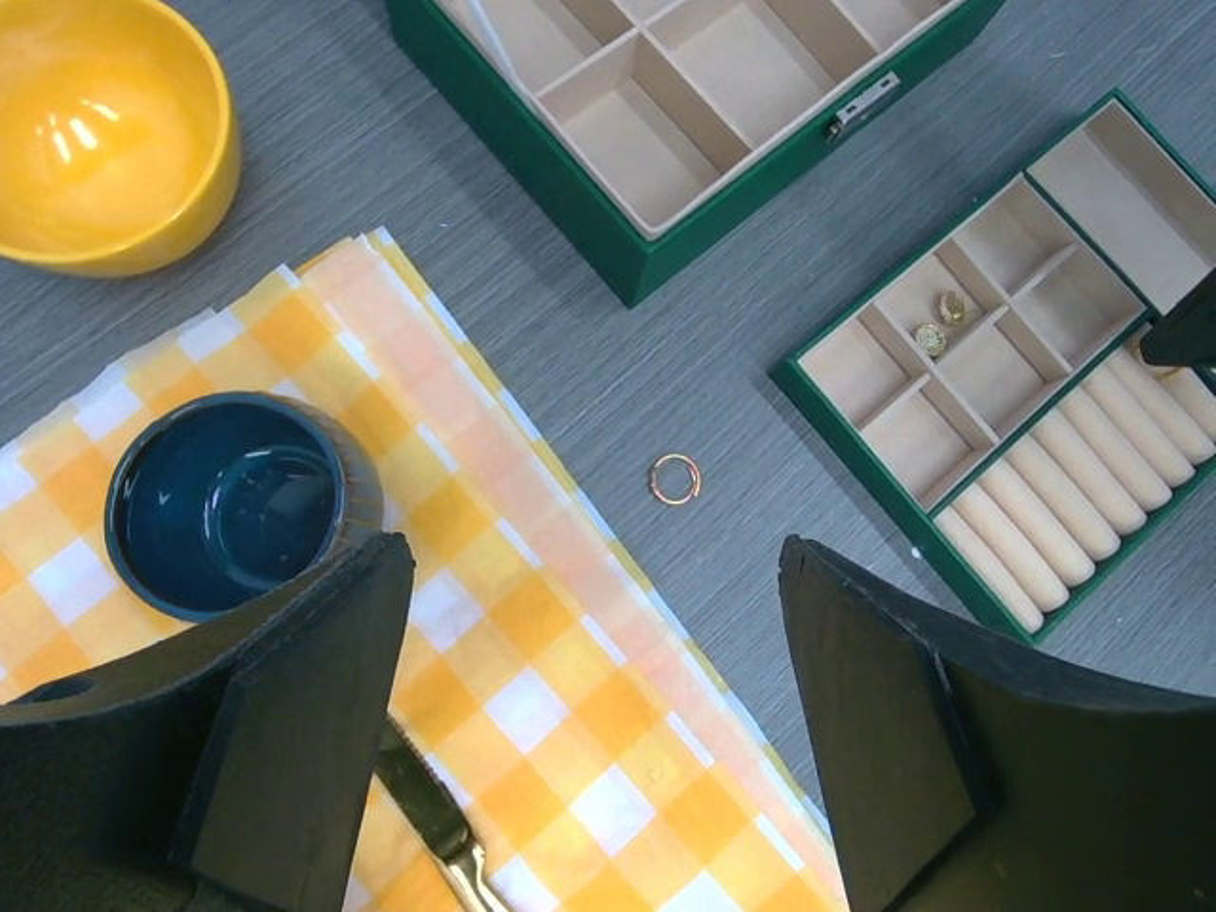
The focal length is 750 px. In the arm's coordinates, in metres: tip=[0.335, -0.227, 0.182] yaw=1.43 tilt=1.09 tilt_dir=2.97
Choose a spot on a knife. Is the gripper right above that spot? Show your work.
Knife: at (424, 798)
Where the gripper would land: (571, 584)
Error right in the image: about -0.056 m
Error up in the image: about -0.082 m
Image right, in the arm's axes = (cos(yaw), sin(yaw)) = (cos(1.43), sin(1.43)) = (0.140, 0.990)
Image up, in the arm's axes = (-sin(yaw), cos(yaw)) = (-0.990, 0.140)
Move = error right * image right + error up * image up = -0.056 * (0.140, 0.990) + (-0.082) * (-0.990, 0.140) = (0.073, -0.067) m
Target = tip + move = (0.335, -0.227) + (0.073, -0.067) = (0.408, -0.294) m
Length of the move = sqrt(0.073^2 + (-0.067)^2) = 0.099 m
Lined up (within 0.02 m)? 0.099 >= 0.02, so no
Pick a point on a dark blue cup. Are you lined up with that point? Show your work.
Dark blue cup: at (238, 489)
Where the gripper would land: (571, 584)
Error right in the image: about -0.134 m
Error up in the image: about 0.038 m
Image right, in the arm's axes = (cos(yaw), sin(yaw)) = (cos(1.43), sin(1.43)) = (0.140, 0.990)
Image up, in the arm's axes = (-sin(yaw), cos(yaw)) = (-0.990, 0.140)
Move = error right * image right + error up * image up = -0.134 * (0.140, 0.990) + 0.038 * (-0.990, 0.140) = (-0.056, -0.127) m
Target = tip + move = (0.335, -0.227) + (-0.056, -0.127) = (0.279, -0.354) m
Length of the move = sqrt((-0.056)^2 + (-0.127)^2) = 0.139 m
Lined up (within 0.02 m)? 0.139 >= 0.02, so no
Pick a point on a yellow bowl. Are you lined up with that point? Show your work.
Yellow bowl: at (120, 133)
Where the gripper would land: (571, 584)
Error right in the image: about -0.186 m
Error up in the image: about 0.182 m
Image right, in the arm's axes = (cos(yaw), sin(yaw)) = (cos(1.43), sin(1.43)) = (0.140, 0.990)
Image up, in the arm's axes = (-sin(yaw), cos(yaw)) = (-0.990, 0.140)
Move = error right * image right + error up * image up = -0.186 * (0.140, 0.990) + 0.182 * (-0.990, 0.140) = (-0.206, -0.159) m
Target = tip + move = (0.335, -0.227) + (-0.206, -0.159) = (0.129, -0.386) m
Length of the move = sqrt((-0.206)^2 + (-0.159)^2) = 0.260 m
Lined up (within 0.02 m)? 0.260 >= 0.02, so no
